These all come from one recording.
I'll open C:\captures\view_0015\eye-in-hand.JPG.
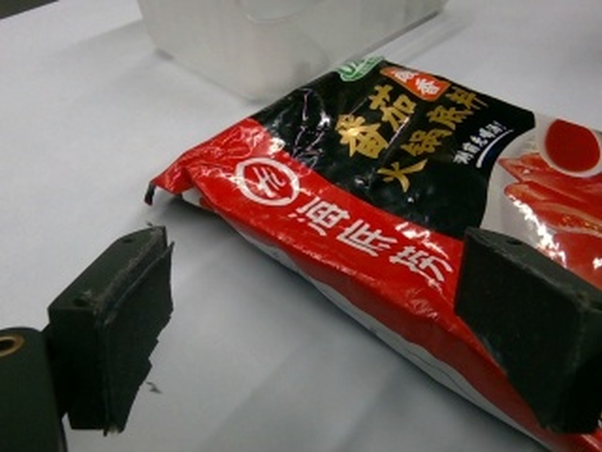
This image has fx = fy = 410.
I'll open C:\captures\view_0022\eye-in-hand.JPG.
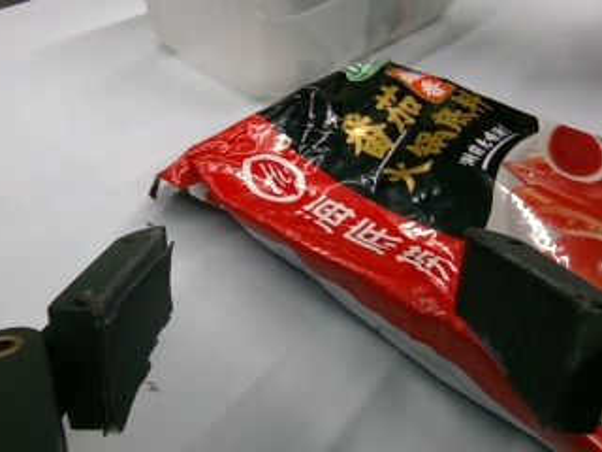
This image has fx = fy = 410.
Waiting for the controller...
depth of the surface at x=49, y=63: 27.2cm.
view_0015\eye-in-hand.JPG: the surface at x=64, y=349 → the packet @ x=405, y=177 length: 13.5cm.
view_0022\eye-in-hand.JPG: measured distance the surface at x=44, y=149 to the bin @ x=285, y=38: 14.1cm.
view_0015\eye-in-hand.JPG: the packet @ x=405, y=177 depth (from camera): 16.6cm.
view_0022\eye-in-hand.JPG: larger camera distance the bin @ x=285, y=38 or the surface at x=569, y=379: The bin @ x=285, y=38.
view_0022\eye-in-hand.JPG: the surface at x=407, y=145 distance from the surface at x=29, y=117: 21.2cm.
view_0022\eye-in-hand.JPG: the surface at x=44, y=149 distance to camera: 21.0cm.
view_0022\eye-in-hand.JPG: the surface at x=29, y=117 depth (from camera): 22.8cm.
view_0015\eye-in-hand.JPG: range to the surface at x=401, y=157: 17.3cm.
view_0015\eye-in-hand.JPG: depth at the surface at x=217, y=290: 15.8cm.
